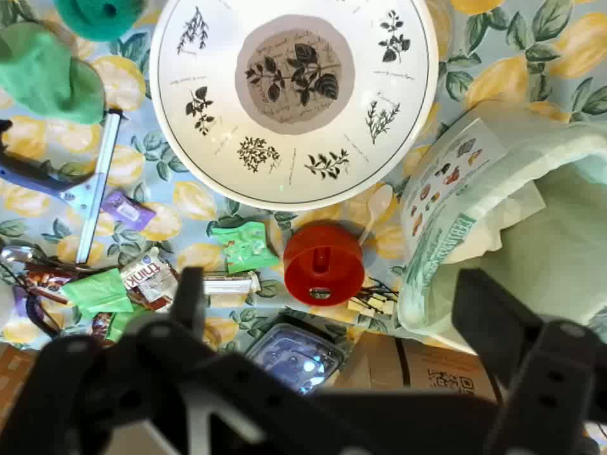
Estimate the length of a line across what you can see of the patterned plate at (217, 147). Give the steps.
True span ≈ 33.6 cm
Opposite edges: (154, 105), (432, 105)
Apparent span = 432 - 154 = 278 px
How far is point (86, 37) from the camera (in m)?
0.581
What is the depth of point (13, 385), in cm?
143.0
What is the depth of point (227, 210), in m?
0.740
